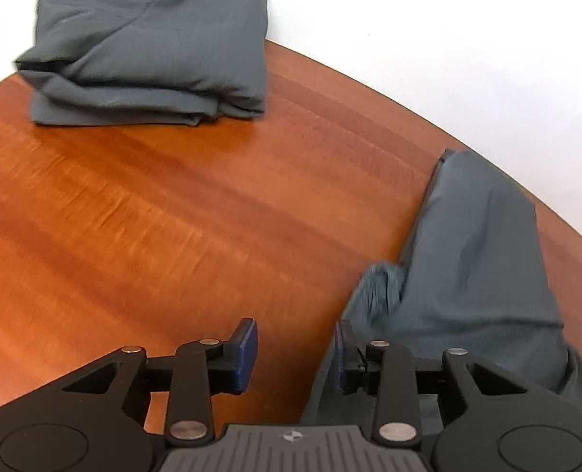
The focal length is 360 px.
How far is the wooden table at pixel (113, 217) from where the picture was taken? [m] 0.248 metres
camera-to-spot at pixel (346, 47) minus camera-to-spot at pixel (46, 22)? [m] 0.276 metres
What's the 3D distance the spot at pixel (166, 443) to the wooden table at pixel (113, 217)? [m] 0.228 metres
